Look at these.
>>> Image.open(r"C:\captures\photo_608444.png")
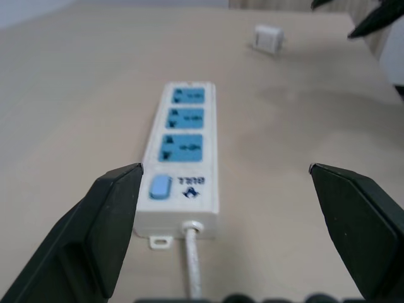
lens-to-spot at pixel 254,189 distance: 21 cm.
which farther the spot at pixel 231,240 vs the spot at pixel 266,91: The spot at pixel 266,91.
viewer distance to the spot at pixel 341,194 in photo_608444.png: 8 cm.
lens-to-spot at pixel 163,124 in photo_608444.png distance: 22 cm.
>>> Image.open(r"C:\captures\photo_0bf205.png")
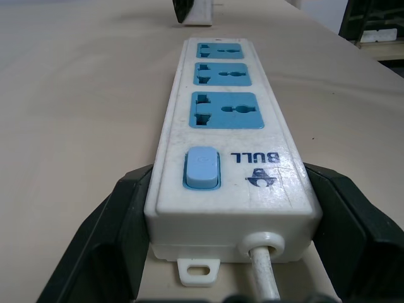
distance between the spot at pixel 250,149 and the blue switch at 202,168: 2 cm.
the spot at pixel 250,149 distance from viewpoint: 10 cm.
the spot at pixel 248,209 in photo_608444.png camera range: 19 cm.
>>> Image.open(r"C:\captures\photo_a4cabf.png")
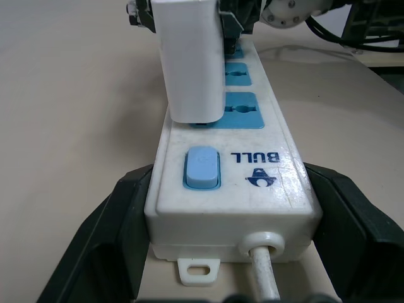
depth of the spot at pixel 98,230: 6 cm.
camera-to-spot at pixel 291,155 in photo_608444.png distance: 24 cm.
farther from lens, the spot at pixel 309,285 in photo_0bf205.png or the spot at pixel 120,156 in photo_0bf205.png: The spot at pixel 120,156 in photo_0bf205.png.
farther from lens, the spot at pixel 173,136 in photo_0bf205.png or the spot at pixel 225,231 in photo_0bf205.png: The spot at pixel 173,136 in photo_0bf205.png.
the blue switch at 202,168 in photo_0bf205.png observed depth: 8 cm.
